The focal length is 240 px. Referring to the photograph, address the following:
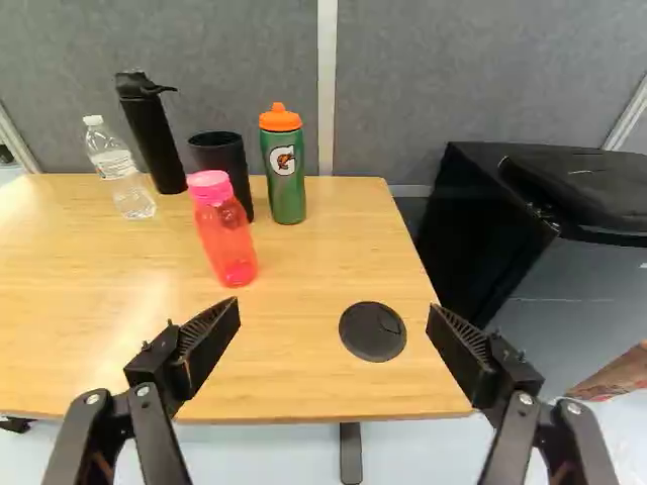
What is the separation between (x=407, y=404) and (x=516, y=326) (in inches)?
15.72

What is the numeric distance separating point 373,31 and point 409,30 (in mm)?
83

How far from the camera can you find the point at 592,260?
395 mm

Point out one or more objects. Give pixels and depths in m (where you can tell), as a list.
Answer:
- orange cap [280, 120]: 0.405 m
- grey partition [485, 72]: 0.594 m
- tall black bottle [153, 135]: 0.529 m
- pink-red bottle [225, 231]: 0.329 m
- clear water bottle [121, 171]
- black cup [219, 155]: 0.412 m

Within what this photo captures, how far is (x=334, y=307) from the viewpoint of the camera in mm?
381

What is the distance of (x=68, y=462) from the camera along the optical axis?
75mm

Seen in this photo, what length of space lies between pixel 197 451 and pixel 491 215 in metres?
1.10

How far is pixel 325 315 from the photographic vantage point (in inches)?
14.56

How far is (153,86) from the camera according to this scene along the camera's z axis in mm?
486

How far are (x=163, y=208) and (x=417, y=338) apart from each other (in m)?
0.61

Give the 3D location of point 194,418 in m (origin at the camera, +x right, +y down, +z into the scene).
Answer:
(-0.151, 0.183, 0.262)

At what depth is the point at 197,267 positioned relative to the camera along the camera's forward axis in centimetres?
43.3

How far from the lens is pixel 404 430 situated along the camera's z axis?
2.748 feet

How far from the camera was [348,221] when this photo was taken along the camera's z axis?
21.77 inches

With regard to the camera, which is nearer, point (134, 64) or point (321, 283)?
point (321, 283)

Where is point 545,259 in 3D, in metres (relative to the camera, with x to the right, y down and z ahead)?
(0.355, 0.011, 0.395)

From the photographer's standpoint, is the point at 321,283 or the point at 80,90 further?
the point at 80,90

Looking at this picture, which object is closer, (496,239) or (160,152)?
(496,239)
